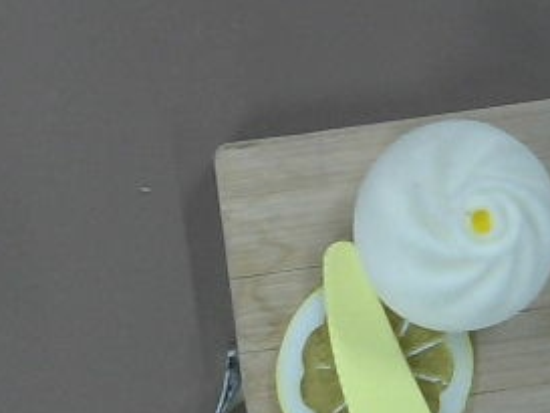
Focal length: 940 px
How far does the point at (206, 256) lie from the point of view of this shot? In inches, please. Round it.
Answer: Around 12 inches
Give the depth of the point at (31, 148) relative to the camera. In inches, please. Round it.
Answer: Around 12 inches
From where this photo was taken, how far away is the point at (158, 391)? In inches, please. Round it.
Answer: Around 12 inches
